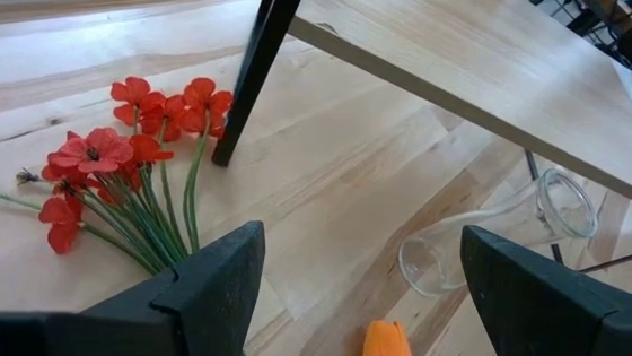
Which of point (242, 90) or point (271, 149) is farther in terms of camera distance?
point (271, 149)

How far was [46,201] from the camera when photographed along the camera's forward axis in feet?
0.701

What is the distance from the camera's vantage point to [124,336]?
0.156 ft

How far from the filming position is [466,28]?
0.834 feet

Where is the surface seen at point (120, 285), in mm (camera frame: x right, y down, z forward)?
(-120, 66, 229)

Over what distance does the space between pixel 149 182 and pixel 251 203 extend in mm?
74

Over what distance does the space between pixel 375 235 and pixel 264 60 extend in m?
0.188

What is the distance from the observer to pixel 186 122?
11.17 inches

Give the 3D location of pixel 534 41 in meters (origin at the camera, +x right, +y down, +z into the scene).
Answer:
(0.190, -0.119, 0.306)

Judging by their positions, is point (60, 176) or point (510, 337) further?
point (60, 176)

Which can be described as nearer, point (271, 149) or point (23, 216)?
point (23, 216)

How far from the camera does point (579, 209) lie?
0.226 m

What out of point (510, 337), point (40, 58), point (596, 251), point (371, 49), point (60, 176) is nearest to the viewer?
point (510, 337)

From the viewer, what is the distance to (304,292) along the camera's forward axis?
274mm

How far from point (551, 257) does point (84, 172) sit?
1.572 feet

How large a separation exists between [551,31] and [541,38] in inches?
1.50

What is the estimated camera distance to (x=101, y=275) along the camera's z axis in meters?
0.227

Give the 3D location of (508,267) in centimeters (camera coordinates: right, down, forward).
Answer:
(4.4, 2.0, 8.1)

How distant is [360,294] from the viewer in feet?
0.956

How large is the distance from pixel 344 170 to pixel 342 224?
56 millimetres

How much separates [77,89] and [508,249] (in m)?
0.302

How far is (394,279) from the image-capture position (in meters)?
0.311

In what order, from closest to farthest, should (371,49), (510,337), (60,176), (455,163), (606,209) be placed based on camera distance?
(510,337) < (371,49) < (60,176) < (455,163) < (606,209)
